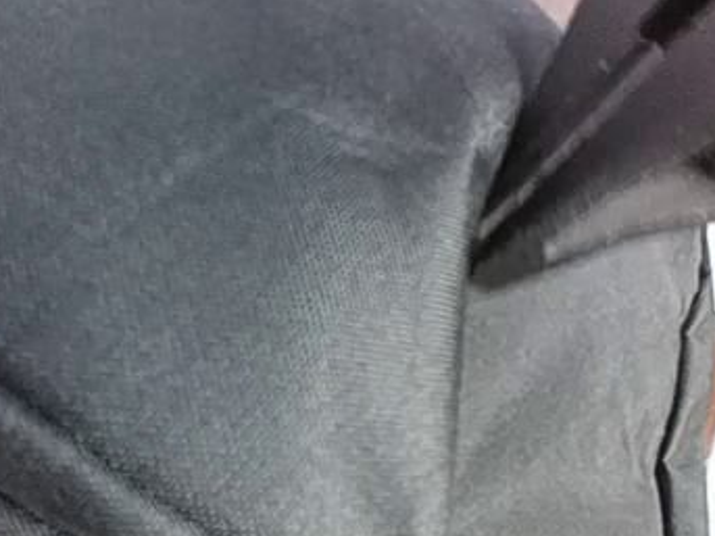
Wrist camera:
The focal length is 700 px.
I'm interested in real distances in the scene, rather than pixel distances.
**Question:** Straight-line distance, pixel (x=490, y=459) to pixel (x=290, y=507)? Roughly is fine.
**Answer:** about 3 inches

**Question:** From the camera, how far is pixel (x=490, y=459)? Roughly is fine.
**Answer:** about 5 inches

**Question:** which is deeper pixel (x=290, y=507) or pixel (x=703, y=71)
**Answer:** pixel (x=703, y=71)

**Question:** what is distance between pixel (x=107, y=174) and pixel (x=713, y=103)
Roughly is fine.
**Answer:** about 3 inches

